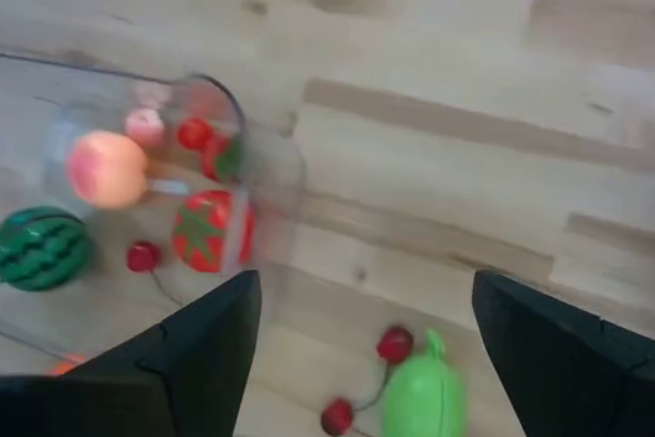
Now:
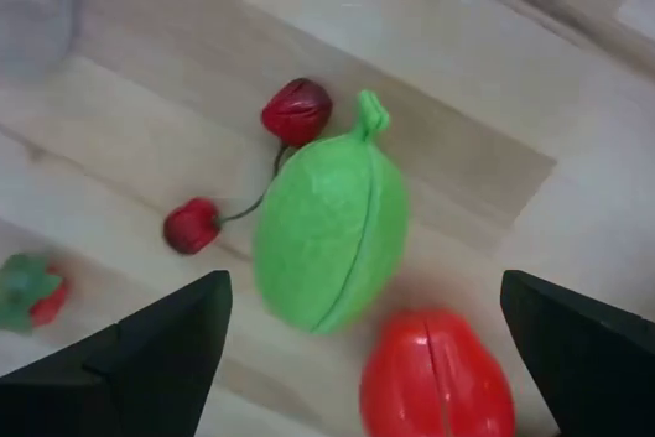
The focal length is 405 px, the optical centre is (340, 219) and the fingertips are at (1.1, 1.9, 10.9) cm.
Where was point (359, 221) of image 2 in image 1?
[438, 406]
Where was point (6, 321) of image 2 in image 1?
out of view
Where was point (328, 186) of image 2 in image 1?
[421, 386]
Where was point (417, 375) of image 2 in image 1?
out of view
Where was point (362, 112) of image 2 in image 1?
[430, 342]
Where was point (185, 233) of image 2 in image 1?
[335, 423]
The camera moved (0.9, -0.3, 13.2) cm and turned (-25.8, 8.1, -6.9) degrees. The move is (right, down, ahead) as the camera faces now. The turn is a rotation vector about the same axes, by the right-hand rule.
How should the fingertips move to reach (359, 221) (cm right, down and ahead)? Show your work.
Same point in image 1: (438, 406)
Lens distortion: small
Without the rotation = (438, 406) rotated by (25.8, -8.1, 6.9) degrees = (362, 216)
Disparity in y = 216 - 221 = -5 px, too small to triangulate
Depth by eye ≈ 11.4 cm
Right of the camera = (x - centre x) * depth / focal length = (359 - 340) * 11.4 / 405 = 0.5 cm
Down from the camera = (y - centre y) * depth / focal length = (221 - 219) * 11.4 / 405 = 0.1 cm
From the fingertips = (right, down, depth) - fingertips = (0.5, 0.1, 11.4) - (1.1, 1.9, 10.9) = (-0.6, -1.8, 0.5) cm
Is that point where the fingertips would close? maybe
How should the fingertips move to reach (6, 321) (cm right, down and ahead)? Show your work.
Same point in image 1: out of view, so can't triangulate
Depth by eye ≈ 17.2 cm
Right of the camera ≈ -14.4 cm
Down from the camera ≈ 4.4 cm
From the fingertips = (right, down, depth) - fingertips = (-14.4, 4.4, 17.2) - (1.1, 1.9, 10.9) = (-15.5, 2.5, 6.3) cm
Is that point where the fingertips would close? no
